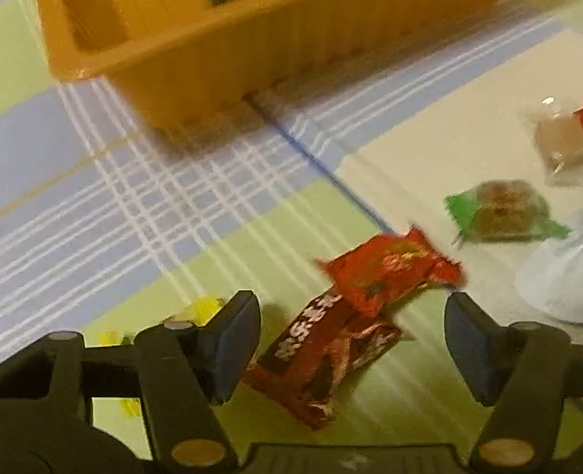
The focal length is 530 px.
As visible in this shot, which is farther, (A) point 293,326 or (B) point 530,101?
(B) point 530,101

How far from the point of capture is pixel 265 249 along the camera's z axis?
0.20 m

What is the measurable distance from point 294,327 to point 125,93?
115mm

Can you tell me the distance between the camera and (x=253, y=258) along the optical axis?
7.73 inches

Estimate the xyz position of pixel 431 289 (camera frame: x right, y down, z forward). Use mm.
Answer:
(49, 19, 182)

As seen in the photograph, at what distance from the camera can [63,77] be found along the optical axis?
0.16 metres

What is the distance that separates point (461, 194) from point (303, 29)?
3.75 inches

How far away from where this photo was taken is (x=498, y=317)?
17.3 cm

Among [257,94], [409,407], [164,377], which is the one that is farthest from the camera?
[257,94]

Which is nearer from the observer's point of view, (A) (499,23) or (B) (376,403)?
(B) (376,403)

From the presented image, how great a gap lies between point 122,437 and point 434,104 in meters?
0.19

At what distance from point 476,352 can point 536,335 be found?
0.01 metres

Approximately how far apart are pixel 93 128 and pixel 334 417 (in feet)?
0.57

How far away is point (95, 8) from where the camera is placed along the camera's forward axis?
0.956ft

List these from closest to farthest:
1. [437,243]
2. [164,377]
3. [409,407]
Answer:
1. [164,377]
2. [409,407]
3. [437,243]

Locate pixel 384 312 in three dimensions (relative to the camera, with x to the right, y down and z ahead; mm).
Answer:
(31, 26, 177)

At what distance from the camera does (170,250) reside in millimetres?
201

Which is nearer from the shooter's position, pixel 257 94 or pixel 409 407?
pixel 409 407

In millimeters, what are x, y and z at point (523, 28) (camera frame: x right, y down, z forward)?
(128, -115, 257)

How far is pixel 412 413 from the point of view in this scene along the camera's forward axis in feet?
0.52

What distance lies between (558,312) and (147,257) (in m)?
0.15

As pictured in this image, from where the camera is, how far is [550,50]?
245mm

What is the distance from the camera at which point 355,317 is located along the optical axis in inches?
6.48
